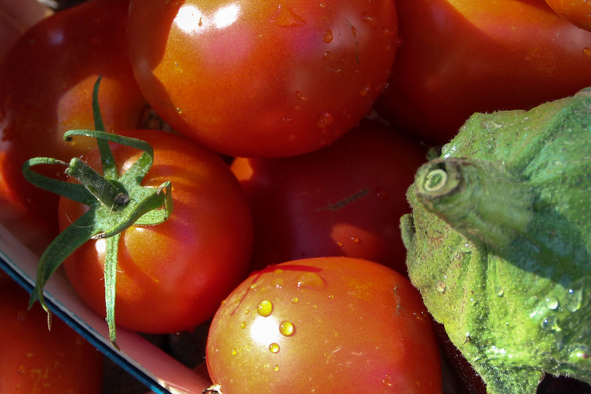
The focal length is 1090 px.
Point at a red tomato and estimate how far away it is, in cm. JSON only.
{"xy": [487, 29], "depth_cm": 25.3}
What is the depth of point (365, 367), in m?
0.24
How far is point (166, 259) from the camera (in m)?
0.25
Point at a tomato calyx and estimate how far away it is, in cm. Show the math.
Location: (102, 203)
Edges: (99, 76), (112, 341)
Apparent span = sqrt((112 - 99)**2 + (341 - 76)**2) = 265 px
Real span ~ 6.1 cm
Depth = focal length * real span / apparent span = 1090 * 6.1 / 265 = 25.1 cm
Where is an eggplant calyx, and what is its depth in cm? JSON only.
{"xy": [571, 252], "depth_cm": 20.3}
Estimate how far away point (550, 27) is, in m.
0.25
